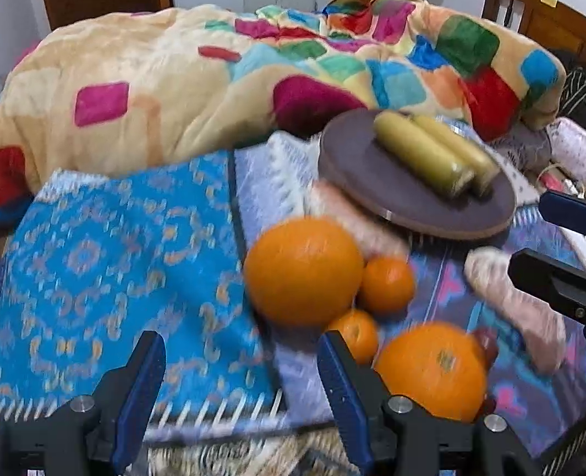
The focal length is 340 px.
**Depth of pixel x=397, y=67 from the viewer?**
roughly 590 millimeters

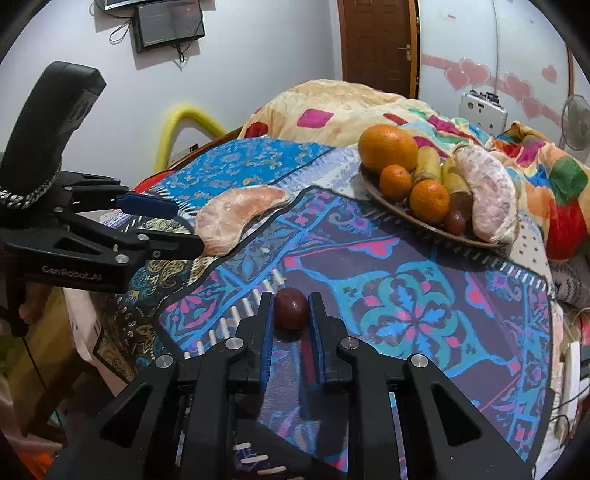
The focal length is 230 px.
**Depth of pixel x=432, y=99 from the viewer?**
roughly 1333 millimeters

